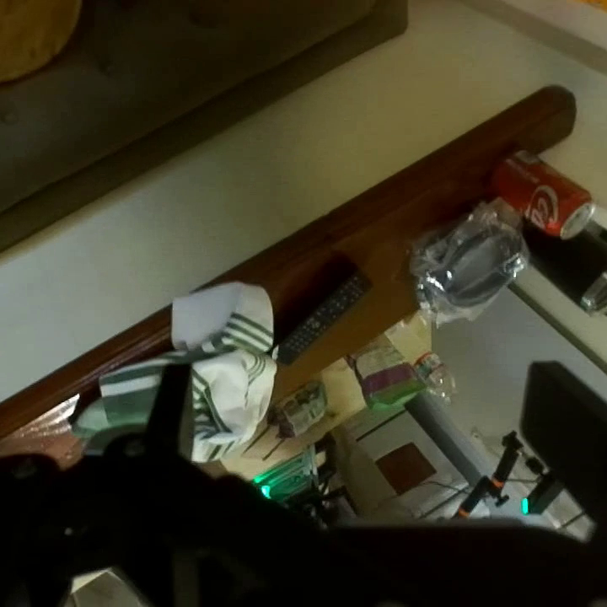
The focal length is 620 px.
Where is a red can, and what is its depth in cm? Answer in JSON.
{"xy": [543, 196], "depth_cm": 75.6}
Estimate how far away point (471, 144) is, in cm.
78.7
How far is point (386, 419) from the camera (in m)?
3.192
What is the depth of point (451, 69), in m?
1.001
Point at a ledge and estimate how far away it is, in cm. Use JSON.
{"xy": [378, 206], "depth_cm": 76.5}
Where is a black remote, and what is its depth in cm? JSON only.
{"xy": [327, 319], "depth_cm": 80.5}
